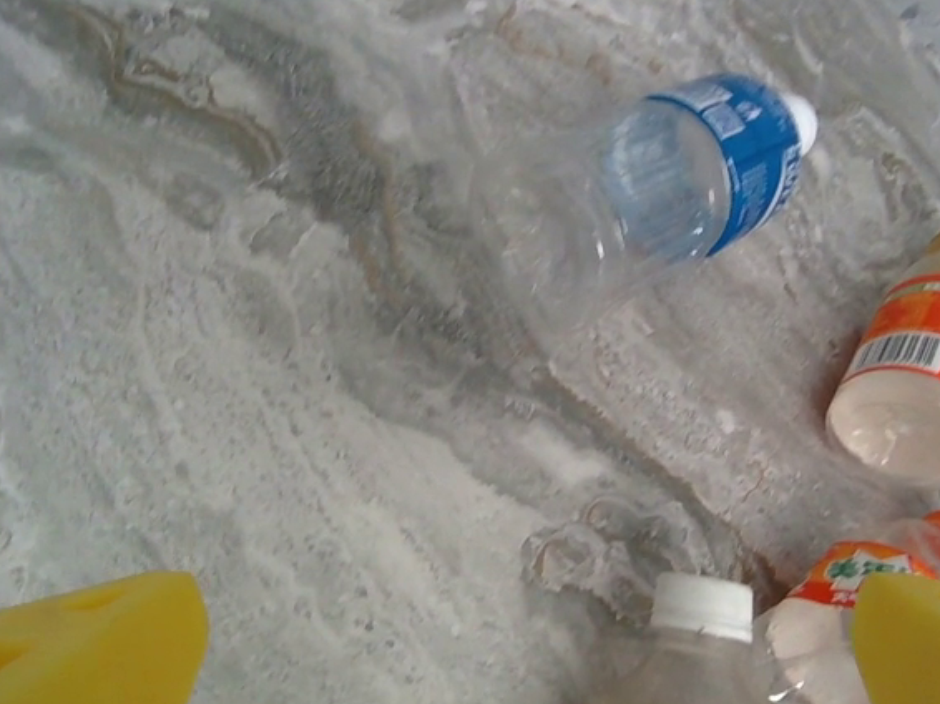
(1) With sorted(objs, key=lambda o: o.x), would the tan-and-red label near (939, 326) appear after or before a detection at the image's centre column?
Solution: after
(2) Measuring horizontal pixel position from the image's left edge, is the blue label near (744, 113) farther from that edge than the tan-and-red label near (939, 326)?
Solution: no
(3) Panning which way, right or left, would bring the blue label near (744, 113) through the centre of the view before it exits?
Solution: right
